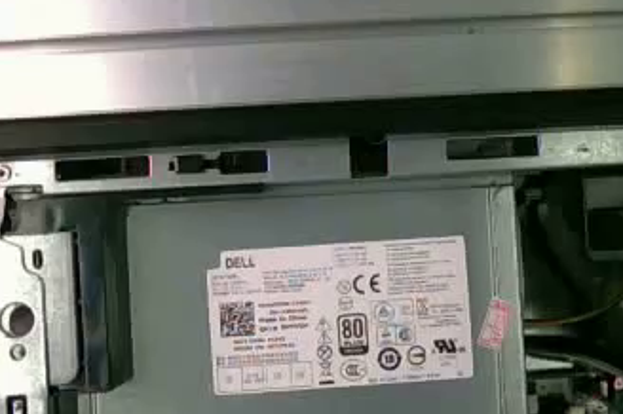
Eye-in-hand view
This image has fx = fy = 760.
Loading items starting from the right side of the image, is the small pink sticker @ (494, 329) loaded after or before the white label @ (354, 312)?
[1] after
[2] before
[2] before
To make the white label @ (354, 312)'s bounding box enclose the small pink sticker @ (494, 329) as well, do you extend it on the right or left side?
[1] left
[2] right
[2] right
